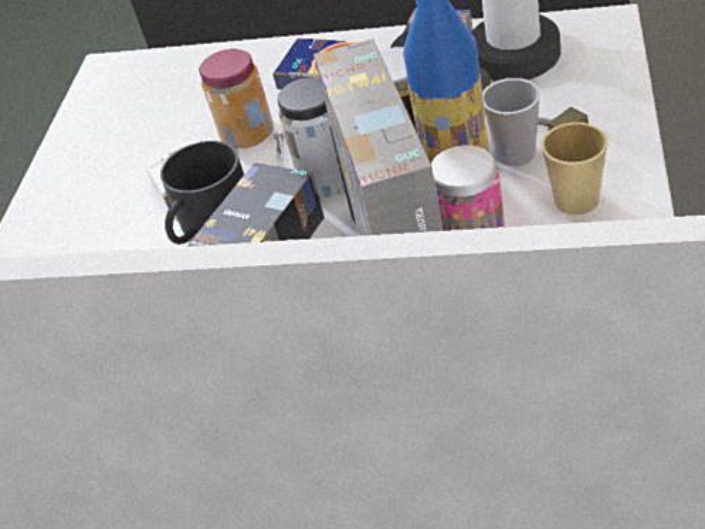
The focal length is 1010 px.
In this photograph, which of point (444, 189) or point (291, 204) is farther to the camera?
point (291, 204)

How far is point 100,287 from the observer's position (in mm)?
640

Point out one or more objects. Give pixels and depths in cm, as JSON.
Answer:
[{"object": "cup", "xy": [575, 177], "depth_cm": 104.1}, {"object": "mug", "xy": [195, 175], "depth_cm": 120.3}, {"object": "jar", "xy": [468, 189], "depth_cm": 100.4}]

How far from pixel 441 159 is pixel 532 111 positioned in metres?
0.14

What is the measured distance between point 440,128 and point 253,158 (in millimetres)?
300

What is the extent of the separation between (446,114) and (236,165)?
248mm

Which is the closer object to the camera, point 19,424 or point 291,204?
point 19,424

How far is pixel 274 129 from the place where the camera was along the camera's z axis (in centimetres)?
130.0

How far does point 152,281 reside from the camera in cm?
63.1

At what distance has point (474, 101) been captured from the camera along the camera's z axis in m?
1.05

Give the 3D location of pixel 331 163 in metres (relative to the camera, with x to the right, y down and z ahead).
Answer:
(-0.024, -0.114, 1.149)

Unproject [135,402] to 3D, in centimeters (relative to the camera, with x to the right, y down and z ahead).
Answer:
(-15.2, 9.7, 72.5)

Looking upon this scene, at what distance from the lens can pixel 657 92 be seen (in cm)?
236.7

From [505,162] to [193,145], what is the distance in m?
0.36

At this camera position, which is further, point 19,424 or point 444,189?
point 444,189

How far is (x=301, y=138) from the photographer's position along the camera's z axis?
112.2 centimetres

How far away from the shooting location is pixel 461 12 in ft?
4.47

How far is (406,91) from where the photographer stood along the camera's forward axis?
1.10 meters
